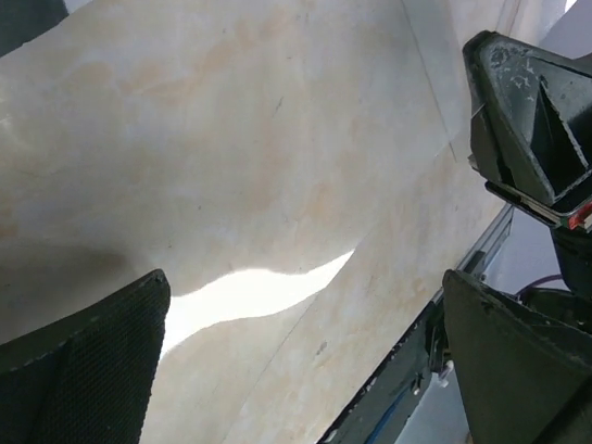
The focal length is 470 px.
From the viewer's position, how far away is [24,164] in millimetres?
118

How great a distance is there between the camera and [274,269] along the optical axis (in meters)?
0.224

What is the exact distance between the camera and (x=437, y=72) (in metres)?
0.345

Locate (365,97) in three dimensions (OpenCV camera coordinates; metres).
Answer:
(0.039, -0.069, 0.260)

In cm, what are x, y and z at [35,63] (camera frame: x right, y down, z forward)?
(-6.3, -3.8, 11.4)

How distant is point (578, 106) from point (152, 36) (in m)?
0.182

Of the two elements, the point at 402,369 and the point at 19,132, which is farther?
the point at 402,369

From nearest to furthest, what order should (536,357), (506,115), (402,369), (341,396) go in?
(536,357)
(506,115)
(341,396)
(402,369)

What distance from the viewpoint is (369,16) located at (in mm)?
243

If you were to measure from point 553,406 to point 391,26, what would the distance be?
0.235 metres

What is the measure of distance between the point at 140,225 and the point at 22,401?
86mm

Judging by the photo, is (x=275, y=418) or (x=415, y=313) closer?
(x=275, y=418)

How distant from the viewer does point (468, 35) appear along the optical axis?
38.6cm

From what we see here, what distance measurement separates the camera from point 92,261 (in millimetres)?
140

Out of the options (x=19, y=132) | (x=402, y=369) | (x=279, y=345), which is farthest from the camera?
(x=402, y=369)

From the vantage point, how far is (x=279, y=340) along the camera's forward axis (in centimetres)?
24.3

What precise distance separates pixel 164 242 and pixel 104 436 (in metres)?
0.073

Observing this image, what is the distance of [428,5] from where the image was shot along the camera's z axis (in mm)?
303

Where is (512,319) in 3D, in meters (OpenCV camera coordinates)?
(0.047, 0.021, 0.100)

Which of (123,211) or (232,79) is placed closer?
(123,211)

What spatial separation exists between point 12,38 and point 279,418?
8.87 inches

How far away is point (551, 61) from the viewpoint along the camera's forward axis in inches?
7.50

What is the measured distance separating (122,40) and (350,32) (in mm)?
132
